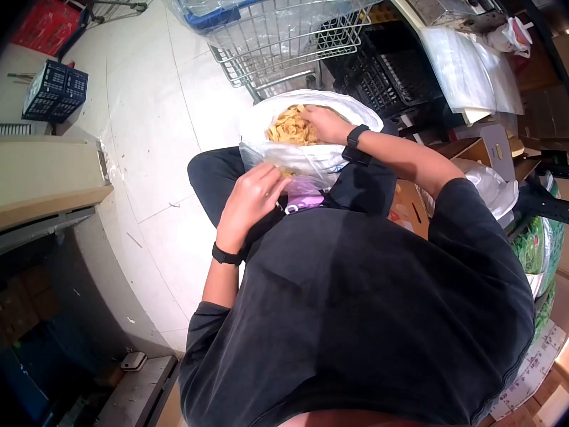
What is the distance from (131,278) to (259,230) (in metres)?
1.265

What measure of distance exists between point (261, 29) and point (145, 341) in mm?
2022

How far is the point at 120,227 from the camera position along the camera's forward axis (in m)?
1.139

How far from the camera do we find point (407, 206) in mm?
745

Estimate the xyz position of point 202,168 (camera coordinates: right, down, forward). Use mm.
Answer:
(-236, -130, 590)

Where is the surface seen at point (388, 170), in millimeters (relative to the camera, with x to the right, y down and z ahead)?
(254, -106, 489)

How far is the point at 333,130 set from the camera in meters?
0.465

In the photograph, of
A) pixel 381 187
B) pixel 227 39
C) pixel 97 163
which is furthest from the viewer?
pixel 97 163

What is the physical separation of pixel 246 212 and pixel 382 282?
237 mm

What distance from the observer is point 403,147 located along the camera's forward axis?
1.083ft

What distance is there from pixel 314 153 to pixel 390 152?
20.2 centimetres

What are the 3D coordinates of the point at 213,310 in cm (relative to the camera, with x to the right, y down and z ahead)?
(-14.0, 18.8, 38.3)

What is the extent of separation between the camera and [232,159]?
26.19 inches

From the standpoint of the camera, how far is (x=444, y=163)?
27.8 centimetres

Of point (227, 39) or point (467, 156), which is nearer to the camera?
point (227, 39)

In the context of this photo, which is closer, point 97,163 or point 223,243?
point 223,243

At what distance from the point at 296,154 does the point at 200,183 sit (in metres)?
0.293

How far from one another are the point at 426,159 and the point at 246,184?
0.301 m

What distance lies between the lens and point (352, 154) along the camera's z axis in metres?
0.473

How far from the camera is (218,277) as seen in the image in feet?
1.297

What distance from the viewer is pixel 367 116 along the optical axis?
529 millimetres

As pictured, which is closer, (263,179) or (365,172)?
(263,179)

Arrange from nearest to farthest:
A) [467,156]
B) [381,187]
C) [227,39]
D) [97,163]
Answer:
1. [227,39]
2. [381,187]
3. [467,156]
4. [97,163]
